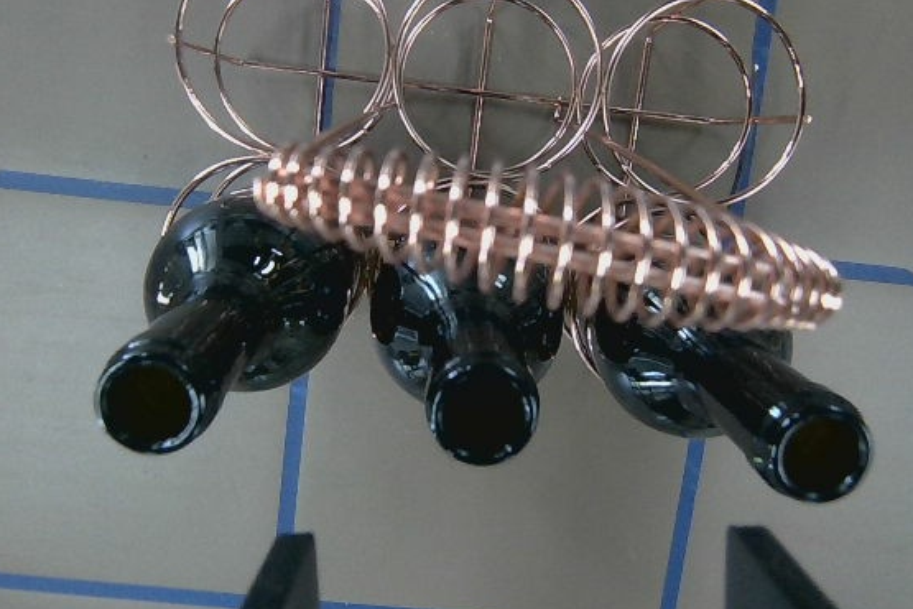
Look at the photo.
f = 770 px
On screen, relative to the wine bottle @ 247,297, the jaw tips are lower.
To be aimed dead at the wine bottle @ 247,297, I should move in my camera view up.
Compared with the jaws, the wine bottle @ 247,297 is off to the left.
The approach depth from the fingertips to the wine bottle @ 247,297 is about 8.9 cm.
